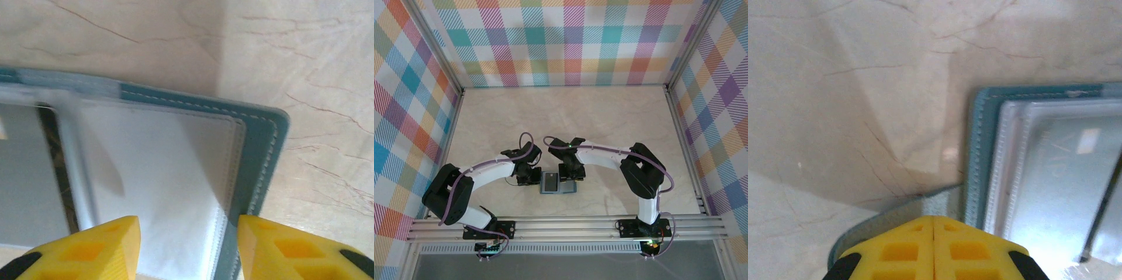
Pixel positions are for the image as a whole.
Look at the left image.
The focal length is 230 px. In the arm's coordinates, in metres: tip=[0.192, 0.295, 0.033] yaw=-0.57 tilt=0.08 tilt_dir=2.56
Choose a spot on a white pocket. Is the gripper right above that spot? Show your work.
White pocket: pixel (164, 169)
Going straight down, the gripper lands at: (190, 201)
Error right in the picture ≈ -0.011 m
Error up in the picture ≈ 0.017 m
Picture right, in the arm's axes = (cos(yaw), sin(yaw)) = (cos(-0.57), sin(-0.57)) = (0.842, -0.540)
Picture up, in the arm's axes = (-sin(yaw), cos(yaw)) = (0.540, 0.842)
Move = error right × picture right + error up × picture up = -0.011 × (0.842, -0.540) + 0.017 × (0.540, 0.842) = (0.000, 0.020) m
Target = tip + move = (0.192, 0.295) + (0.000, 0.020) = (0.192, 0.315) m
Distance to move = √(0.000² + 0.020²) = 0.02000 m
Lined up (within 0.02 m)? 0.02000 ≥ 0.02, so no
